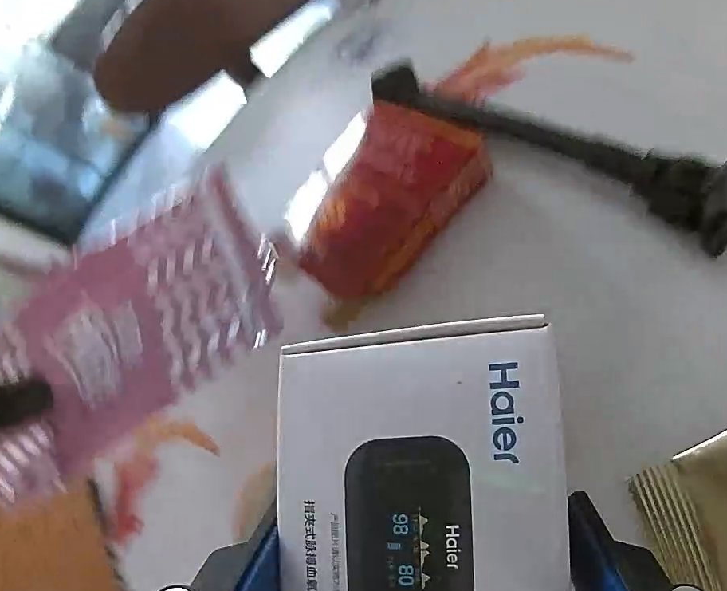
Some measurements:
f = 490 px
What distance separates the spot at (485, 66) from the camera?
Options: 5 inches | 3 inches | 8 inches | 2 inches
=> 8 inches
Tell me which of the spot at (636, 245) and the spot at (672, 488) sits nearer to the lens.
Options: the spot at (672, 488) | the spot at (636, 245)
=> the spot at (672, 488)
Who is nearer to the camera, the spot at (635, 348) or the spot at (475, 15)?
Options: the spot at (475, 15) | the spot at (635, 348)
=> the spot at (635, 348)
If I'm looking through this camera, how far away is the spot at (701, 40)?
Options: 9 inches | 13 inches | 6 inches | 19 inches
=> 6 inches
